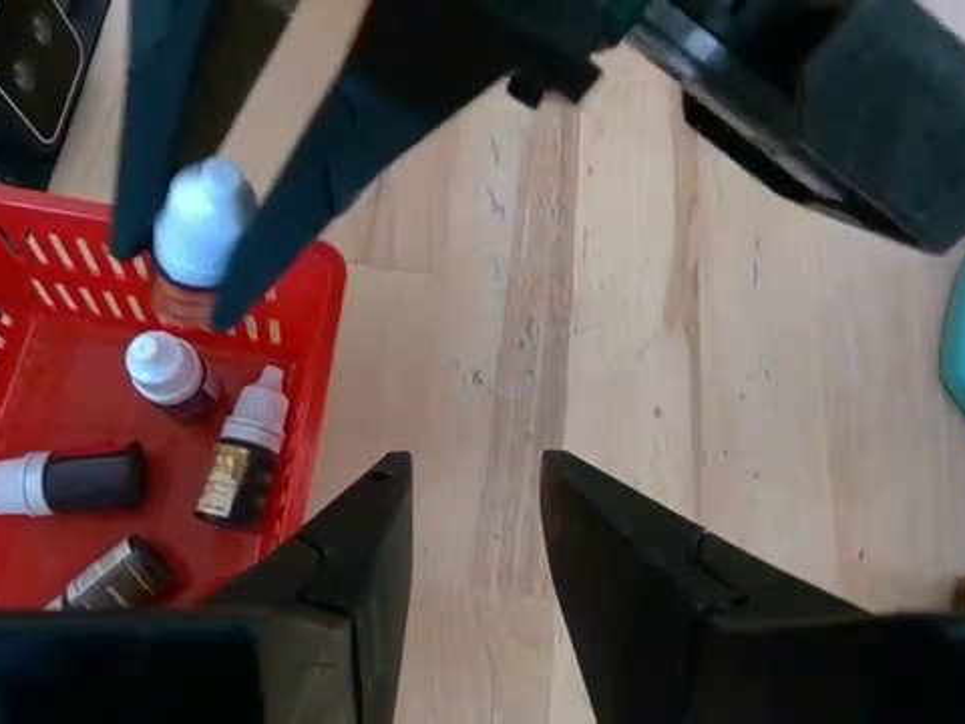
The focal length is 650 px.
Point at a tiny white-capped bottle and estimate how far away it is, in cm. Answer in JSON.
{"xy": [244, 455], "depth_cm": 18.1}
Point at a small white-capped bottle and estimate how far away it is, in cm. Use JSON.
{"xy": [169, 373], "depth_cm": 16.6}
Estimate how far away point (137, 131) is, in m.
0.104
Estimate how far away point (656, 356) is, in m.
0.224
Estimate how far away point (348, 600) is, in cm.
6.0
